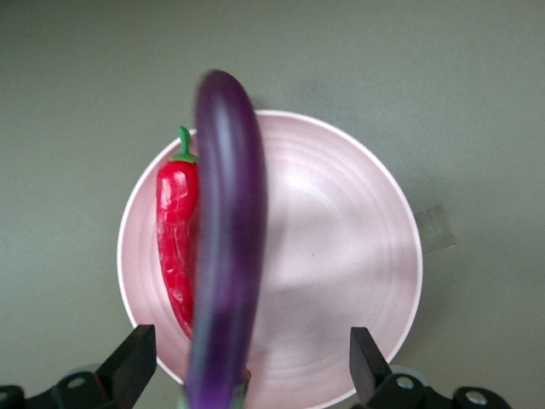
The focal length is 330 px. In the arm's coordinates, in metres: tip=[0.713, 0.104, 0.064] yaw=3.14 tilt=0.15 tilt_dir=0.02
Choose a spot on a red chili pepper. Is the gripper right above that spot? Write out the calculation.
Red chili pepper: at (176, 196)
Spot straight below the gripper: (273, 290)
Error right in the image ≈ -0.052 m
Error up in the image ≈ 0.067 m
Image right, in the arm's axes = (cos(yaw), sin(yaw)) = (cos(3.14), sin(3.14)) = (-1.000, 0.002)
Image up, in the arm's axes = (-sin(yaw), cos(yaw)) = (-0.002, -1.000)
Move = error right · image right + error up · image up = -0.052 · (-1.000, 0.002) + 0.067 · (-0.002, -1.000) = (0.052, -0.067) m
Goal = tip + move = (0.713, 0.104) + (0.052, -0.067) = (0.765, 0.037) m
Distance to move = √(0.052² + (-0.067)²) = 0.085 m
Lined up (within 0.02 m)? 0.085 ≥ 0.02, so no
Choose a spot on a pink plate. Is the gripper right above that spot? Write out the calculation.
Pink plate: at (343, 259)
Spot straight below the gripper: (273, 290)
Error right in the image ≈ 0.048 m
Error up in the image ≈ 0.022 m
Image right, in the arm's axes = (cos(yaw), sin(yaw)) = (cos(3.14), sin(3.14)) = (-1.000, 0.002)
Image up, in the arm's axes = (-sin(yaw), cos(yaw)) = (-0.002, -1.000)
Move = error right · image right + error up · image up = 0.048 · (-1.000, 0.002) + 0.022 · (-0.002, -1.000) = (-0.048, -0.022) m
Goal = tip + move = (0.713, 0.104) + (-0.048, -0.022) = (0.665, 0.082) m
Distance to move = √((-0.048)² + (-0.022)²) = 0.053 m
Lined up (within 0.02 m)? 0.053 ≥ 0.02, so no
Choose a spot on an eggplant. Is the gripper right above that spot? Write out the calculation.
Eggplant: at (232, 155)
Spot straight below the gripper: (273, 290)
Error right in the image ≈ -0.010 m
Error up in the image ≈ 0.088 m
Image right, in the arm's axes = (cos(yaw), sin(yaw)) = (cos(3.14), sin(3.14)) = (-1.000, 0.002)
Image up, in the arm's axes = (-sin(yaw), cos(yaw)) = (-0.002, -1.000)
Move = error right · image right + error up · image up = -0.010 · (-1.000, 0.002) + 0.088 · (-0.002, -1.000) = (0.010, -0.088) m
Goal = tip + move = (0.713, 0.104) + (0.010, -0.088) = (0.723, 0.016) m
Distance to move = √(0.010² + (-0.088)²) = 0.089 m
Lined up (within 0.02 m)? 0.089 ≥ 0.02, so no
